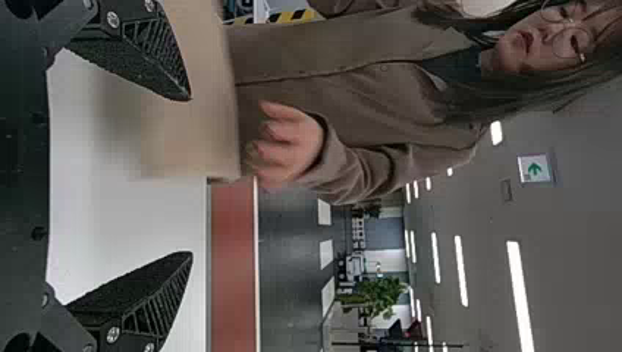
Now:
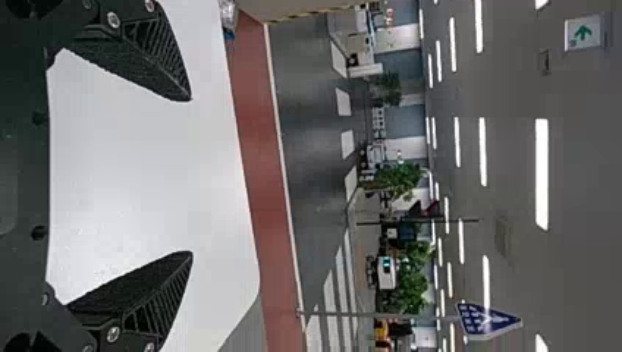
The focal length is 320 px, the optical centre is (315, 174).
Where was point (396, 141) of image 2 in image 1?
[376, 253]
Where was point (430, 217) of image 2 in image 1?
[413, 340]
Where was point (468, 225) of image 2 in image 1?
[452, 349]
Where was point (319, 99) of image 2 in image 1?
[300, 206]
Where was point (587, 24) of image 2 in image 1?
[537, 162]
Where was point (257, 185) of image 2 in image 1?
[226, 294]
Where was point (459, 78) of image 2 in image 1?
[434, 196]
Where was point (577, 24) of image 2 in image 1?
[528, 161]
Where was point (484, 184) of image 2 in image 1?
[465, 304]
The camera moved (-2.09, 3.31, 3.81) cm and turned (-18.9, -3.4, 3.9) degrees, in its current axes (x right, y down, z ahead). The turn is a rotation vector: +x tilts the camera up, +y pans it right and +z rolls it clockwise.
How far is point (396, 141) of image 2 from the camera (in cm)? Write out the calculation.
Same point in image 1: (376, 253)
Lens distortion: small
Without the rotation = (376, 253) rotated by (18.9, 3.4, -3.9) degrees = (396, 141)
Disparity in x = 396 − 396 = 0 px, too small to triangulate
Estimated depth ≈ 1440.3 cm
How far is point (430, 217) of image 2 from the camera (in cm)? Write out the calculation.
Same point in image 1: (413, 340)
Lens distortion: small
Without the rotation = (413, 340) rotated by (18.9, 3.4, -3.9) degrees = (430, 217)
Disparity in x = 430 − 430 = 0 px, too small to triangulate
Estimated depth ≈ 641.9 cm
